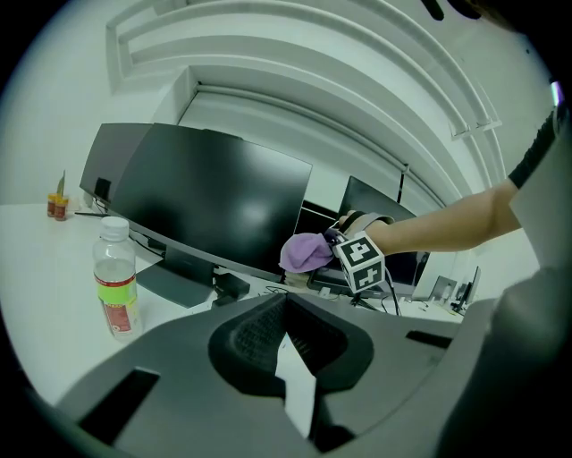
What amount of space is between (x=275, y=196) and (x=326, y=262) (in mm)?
219

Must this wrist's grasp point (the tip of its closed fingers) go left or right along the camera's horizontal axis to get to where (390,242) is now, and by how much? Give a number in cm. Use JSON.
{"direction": "right", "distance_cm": 18.9}

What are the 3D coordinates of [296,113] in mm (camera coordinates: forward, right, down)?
(787, 74, -795)

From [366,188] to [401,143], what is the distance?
816 mm

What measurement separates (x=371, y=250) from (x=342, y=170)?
0.83 metres

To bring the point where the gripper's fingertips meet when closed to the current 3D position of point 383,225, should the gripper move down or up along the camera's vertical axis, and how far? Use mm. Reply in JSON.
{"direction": "up", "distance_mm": 54}

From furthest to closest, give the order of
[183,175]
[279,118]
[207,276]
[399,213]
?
[279,118]
[399,213]
[207,276]
[183,175]

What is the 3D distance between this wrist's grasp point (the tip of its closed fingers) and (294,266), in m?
0.22

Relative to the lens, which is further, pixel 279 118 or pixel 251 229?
pixel 279 118

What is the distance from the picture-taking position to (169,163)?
288mm

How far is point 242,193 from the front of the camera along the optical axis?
12.67 inches

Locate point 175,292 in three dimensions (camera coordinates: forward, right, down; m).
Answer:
(0.275, -0.288, 0.173)

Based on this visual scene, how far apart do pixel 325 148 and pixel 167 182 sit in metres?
0.91

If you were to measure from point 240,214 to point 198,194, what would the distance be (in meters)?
0.12

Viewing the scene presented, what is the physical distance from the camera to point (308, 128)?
0.81 meters

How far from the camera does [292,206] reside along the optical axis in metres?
0.34

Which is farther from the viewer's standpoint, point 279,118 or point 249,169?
point 279,118

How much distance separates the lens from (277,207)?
33.6 cm

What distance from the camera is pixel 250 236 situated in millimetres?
316

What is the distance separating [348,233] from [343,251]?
0.06m

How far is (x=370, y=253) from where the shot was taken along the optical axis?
0.656 feet

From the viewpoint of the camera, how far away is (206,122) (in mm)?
722

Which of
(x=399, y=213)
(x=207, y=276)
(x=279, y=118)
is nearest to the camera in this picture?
(x=207, y=276)

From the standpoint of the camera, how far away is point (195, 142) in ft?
1.00

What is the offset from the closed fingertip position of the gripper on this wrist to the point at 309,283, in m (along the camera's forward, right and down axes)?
(0.327, 0.074, 0.142)

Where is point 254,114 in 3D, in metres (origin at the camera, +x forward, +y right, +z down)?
(0.756, -0.215, -0.766)
